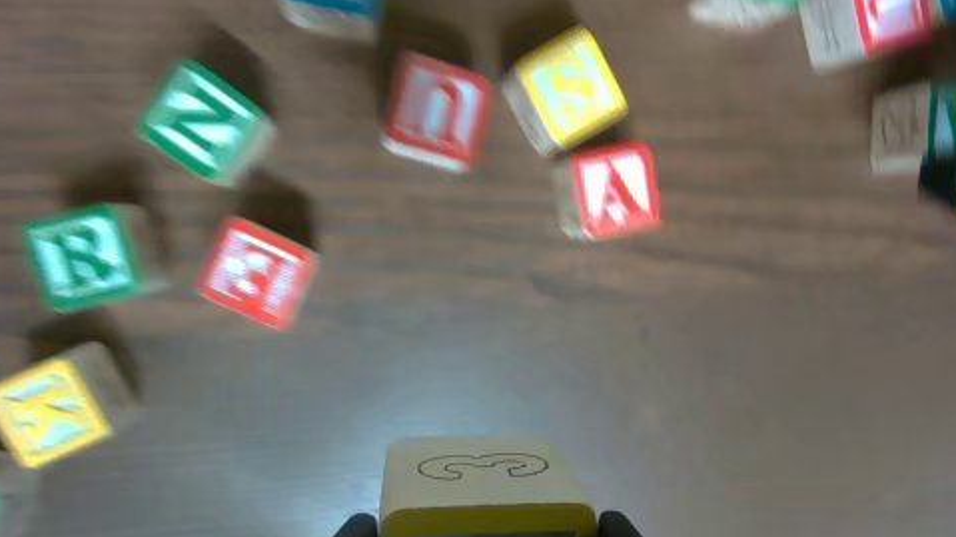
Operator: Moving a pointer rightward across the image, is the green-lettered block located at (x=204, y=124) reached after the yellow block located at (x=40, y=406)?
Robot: yes
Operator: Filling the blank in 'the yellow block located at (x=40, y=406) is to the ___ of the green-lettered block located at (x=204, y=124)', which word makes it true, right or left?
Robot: left
